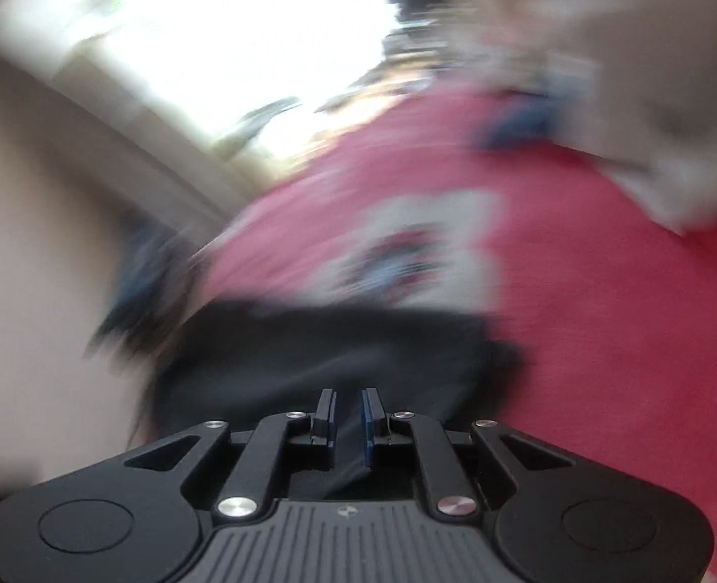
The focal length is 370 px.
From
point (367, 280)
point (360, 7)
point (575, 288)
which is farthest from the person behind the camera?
point (360, 7)

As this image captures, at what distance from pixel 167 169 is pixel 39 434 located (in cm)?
127.6

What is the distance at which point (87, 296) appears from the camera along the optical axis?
1.275 m

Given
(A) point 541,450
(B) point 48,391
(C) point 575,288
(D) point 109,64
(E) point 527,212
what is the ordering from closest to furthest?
1. (A) point 541,450
2. (C) point 575,288
3. (E) point 527,212
4. (B) point 48,391
5. (D) point 109,64

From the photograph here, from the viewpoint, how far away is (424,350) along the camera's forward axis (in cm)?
25.7

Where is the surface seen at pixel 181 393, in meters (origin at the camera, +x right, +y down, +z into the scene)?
(-0.239, 0.136, 0.444)

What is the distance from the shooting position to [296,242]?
0.551 m

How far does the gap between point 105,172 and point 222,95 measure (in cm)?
108.5

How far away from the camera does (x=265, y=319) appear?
0.426 m

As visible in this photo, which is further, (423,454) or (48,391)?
(48,391)

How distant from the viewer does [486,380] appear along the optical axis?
0.221 metres

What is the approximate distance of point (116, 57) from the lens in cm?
139.1

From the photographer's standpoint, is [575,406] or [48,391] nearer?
[575,406]

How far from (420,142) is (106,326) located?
25.64 inches

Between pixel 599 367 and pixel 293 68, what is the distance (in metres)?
2.910

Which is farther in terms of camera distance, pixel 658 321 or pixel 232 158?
pixel 232 158

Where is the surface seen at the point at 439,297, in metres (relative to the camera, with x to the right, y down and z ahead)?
(0.067, 0.004, 0.304)

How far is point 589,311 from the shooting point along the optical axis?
8.04 inches

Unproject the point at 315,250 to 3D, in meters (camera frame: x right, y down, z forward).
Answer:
(-0.057, -0.055, 0.497)

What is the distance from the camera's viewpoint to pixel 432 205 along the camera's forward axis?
1.269ft

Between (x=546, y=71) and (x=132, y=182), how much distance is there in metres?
1.675

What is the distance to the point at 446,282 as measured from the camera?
30.8 centimetres

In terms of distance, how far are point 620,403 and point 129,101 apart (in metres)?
2.103
